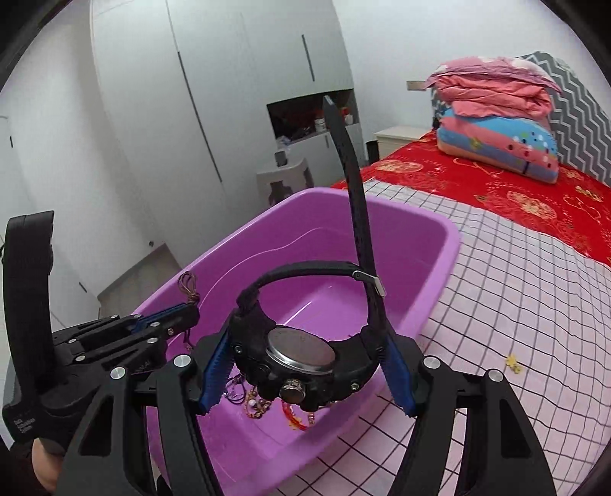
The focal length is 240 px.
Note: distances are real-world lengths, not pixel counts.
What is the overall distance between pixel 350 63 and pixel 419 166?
170.2 cm

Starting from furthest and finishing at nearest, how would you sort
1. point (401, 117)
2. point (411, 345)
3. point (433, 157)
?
point (401, 117) > point (433, 157) > point (411, 345)

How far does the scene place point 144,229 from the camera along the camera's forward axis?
1.676 metres

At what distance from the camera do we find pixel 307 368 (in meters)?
0.093

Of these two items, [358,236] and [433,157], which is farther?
[433,157]

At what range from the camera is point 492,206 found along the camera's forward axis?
541mm

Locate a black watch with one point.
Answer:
[302, 355]

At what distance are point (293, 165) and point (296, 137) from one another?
722mm

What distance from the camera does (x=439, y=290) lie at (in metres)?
0.166

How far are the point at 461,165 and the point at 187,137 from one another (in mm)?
1506

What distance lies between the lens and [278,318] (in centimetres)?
40.0

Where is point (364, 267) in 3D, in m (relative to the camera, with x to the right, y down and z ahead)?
(0.027, 0.004, 0.110)

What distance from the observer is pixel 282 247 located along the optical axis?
361mm

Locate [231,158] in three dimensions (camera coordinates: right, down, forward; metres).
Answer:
(-0.511, -0.688, 1.432)

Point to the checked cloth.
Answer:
(516, 286)

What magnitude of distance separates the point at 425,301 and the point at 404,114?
2175mm

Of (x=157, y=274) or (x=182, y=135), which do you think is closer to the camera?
(x=182, y=135)

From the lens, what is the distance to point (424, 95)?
1.402 m

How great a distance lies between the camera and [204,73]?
1.018 m
